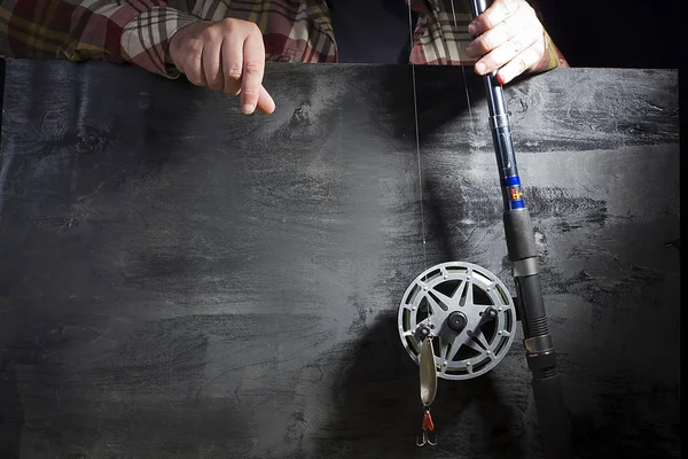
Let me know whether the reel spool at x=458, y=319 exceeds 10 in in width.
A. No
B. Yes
A. No
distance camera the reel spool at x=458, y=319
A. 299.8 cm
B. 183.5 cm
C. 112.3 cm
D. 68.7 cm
C. 112.3 cm
